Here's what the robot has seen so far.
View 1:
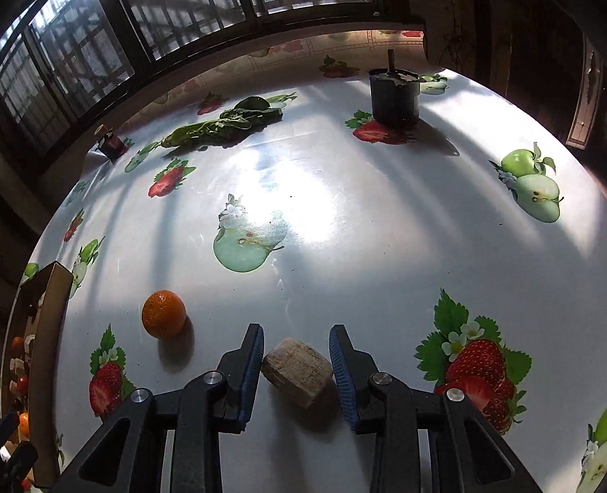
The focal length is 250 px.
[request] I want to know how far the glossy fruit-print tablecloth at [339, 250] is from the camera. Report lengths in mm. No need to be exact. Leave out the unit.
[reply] 165
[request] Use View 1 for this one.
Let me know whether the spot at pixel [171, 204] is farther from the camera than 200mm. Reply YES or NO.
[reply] YES.
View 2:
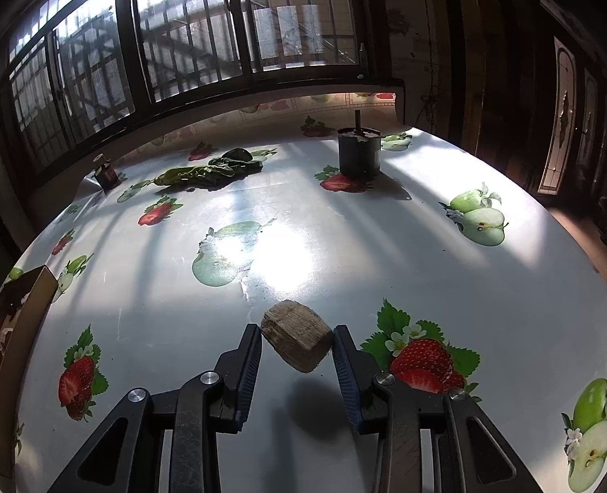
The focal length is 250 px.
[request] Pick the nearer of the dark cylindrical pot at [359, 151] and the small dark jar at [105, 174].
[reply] dark cylindrical pot
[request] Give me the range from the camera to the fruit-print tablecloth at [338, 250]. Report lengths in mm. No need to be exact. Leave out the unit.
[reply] 212
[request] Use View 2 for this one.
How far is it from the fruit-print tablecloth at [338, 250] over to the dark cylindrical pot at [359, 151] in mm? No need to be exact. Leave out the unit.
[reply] 155
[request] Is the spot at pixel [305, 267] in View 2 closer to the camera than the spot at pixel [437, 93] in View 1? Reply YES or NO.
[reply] YES.
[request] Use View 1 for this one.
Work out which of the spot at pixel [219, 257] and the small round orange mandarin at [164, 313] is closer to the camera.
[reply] small round orange mandarin at [164, 313]
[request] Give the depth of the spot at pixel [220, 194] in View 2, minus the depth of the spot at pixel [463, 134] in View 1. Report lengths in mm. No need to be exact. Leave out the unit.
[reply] 102
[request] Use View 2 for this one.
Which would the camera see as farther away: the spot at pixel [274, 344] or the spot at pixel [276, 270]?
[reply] spot at pixel [276, 270]
